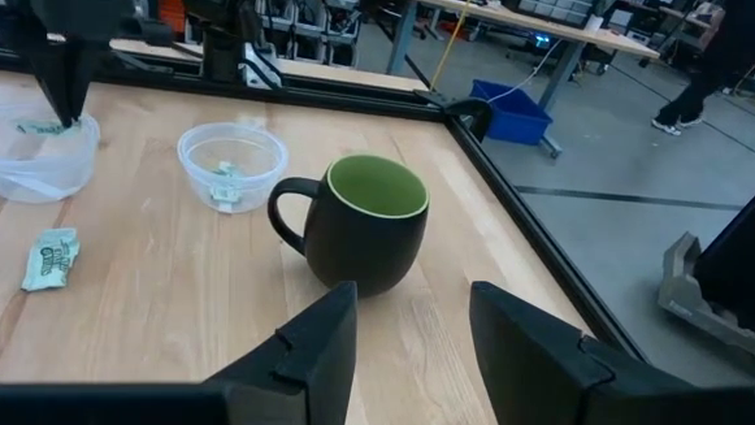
Measured from the fingertips, the mug is 8.3 inches away.
